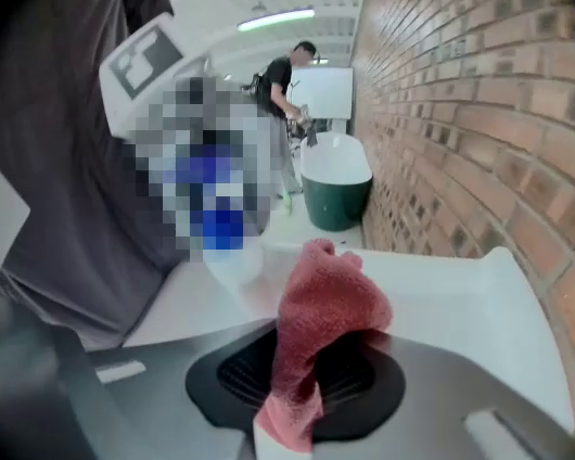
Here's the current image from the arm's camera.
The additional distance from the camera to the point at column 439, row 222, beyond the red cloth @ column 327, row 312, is 26.3 cm.
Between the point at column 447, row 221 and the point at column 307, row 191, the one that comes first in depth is the point at column 447, row 221.
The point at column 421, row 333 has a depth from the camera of 12.7 cm.
